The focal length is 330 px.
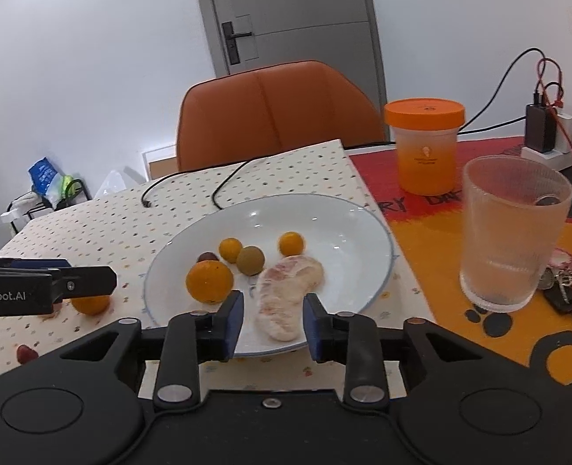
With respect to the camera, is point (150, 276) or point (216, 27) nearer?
point (150, 276)

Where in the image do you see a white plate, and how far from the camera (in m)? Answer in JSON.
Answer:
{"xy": [354, 216], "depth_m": 0.302}

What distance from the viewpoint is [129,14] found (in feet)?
4.38

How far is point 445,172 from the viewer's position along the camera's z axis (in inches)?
14.44

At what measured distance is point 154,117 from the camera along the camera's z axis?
5.444 ft

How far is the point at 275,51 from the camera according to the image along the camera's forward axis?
4.975 feet

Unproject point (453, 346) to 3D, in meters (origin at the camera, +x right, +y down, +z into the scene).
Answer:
(0.045, 0.030, 0.076)

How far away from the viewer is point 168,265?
291 millimetres

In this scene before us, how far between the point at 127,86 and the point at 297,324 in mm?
1819

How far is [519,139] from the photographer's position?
49.9 centimetres

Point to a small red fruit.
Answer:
(27, 353)

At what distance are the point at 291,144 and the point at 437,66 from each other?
74.4 centimetres

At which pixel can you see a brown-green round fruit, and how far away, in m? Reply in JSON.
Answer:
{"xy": [250, 260], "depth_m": 0.295}

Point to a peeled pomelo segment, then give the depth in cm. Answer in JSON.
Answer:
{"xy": [287, 295], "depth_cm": 25.0}

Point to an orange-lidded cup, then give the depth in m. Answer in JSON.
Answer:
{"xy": [424, 146], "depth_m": 0.351}

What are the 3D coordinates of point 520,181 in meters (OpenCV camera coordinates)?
(0.187, -0.038, 0.210)

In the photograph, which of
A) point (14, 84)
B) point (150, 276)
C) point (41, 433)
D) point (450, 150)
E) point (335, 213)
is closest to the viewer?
point (41, 433)

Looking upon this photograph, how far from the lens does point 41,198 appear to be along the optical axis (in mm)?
1682

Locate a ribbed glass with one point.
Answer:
[513,238]

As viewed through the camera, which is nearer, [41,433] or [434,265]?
[41,433]

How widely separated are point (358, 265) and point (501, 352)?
0.14m

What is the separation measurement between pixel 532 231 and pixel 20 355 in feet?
1.38

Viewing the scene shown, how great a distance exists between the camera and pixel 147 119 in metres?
1.66
